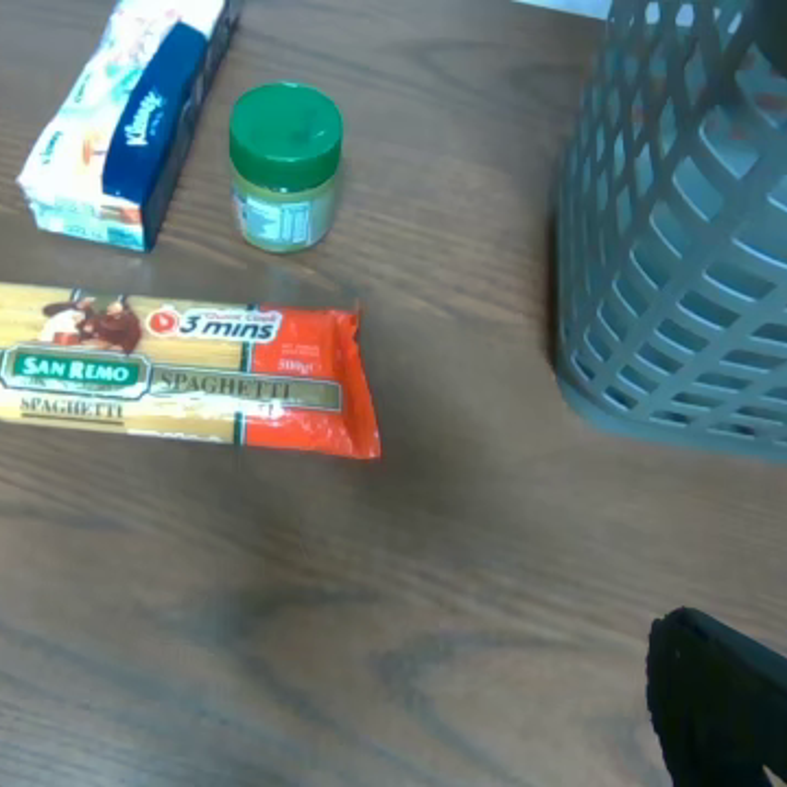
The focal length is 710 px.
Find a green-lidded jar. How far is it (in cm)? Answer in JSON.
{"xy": [287, 121], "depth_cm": 40.2}
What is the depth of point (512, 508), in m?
0.393
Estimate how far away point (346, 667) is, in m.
0.348
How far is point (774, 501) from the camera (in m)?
0.405
